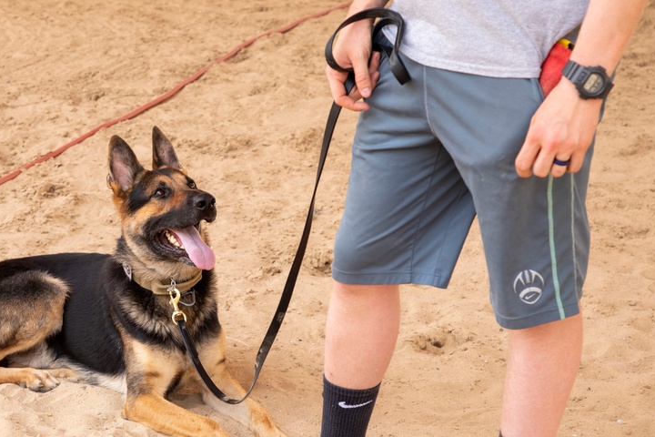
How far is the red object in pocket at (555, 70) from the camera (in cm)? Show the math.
Edges: (567, 39), (543, 96)
True span ≈ 14.7 cm
Span in the image = √((567 - 543)² + (96 - 39)²) = 62 px
Focal length ≈ 840 px
Depth = focal length · true span / span in the image = 840 · 14.7 / 62 = 199.2 cm
